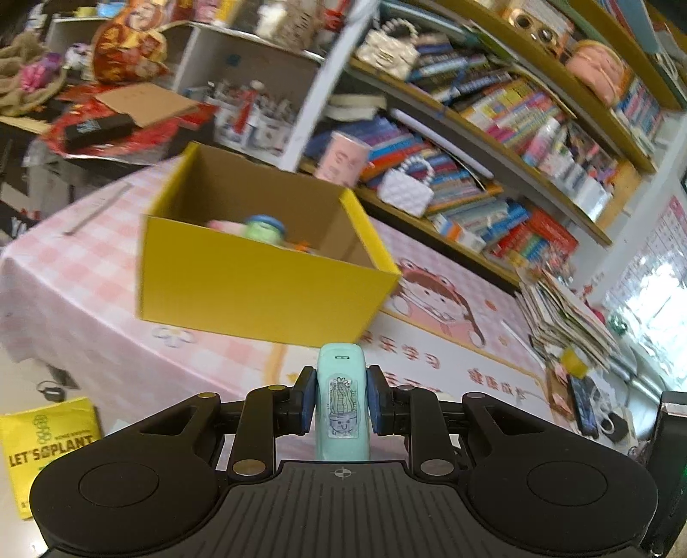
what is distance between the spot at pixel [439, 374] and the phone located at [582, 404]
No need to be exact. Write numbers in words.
Forty-one centimetres
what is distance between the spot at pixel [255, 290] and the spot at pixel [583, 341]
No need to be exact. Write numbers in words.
Eighty centimetres
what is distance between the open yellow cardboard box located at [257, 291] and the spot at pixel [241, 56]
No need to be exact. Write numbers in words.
One hundred one centimetres
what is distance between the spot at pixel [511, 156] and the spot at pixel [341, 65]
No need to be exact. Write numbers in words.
Forty-eight centimetres
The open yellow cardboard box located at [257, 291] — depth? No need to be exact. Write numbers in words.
Twenty-nine centimetres
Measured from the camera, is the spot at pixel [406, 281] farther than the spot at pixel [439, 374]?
Yes
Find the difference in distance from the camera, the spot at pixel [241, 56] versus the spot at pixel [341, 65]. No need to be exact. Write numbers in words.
Twenty-three centimetres
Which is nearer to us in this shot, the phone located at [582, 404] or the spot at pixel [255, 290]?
The spot at pixel [255, 290]
